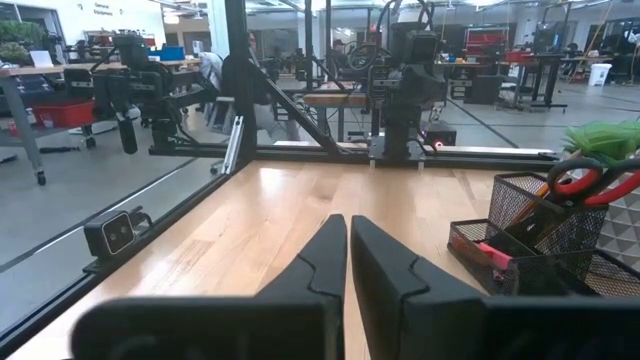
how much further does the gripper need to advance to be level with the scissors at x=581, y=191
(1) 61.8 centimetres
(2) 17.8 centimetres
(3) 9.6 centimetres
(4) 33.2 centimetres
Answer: (2)
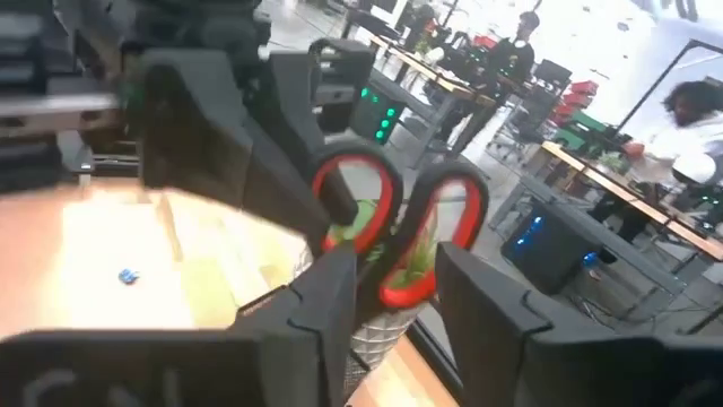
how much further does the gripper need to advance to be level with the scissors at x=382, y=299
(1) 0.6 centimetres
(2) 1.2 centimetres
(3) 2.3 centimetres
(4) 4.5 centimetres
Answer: (3)
